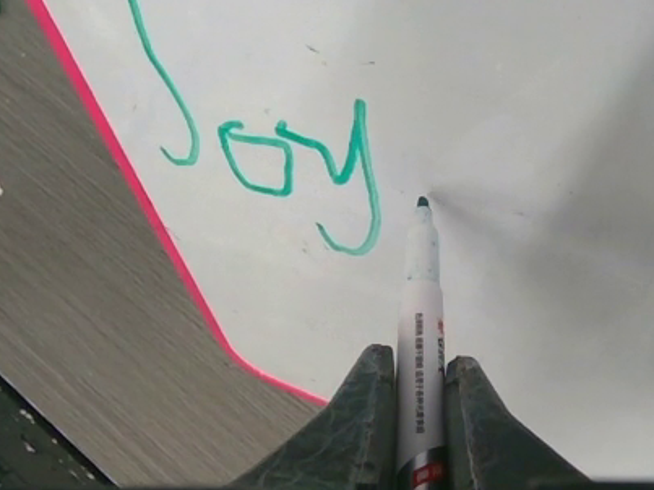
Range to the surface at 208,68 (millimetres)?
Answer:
197 mm
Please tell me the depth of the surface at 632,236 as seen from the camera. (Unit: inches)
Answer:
6.4 in
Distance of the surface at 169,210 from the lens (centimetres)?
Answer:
27.8 cm
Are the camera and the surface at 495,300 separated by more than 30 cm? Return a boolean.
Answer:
false
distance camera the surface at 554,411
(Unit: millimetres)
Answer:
257 mm
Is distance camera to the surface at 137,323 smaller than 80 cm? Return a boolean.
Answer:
true
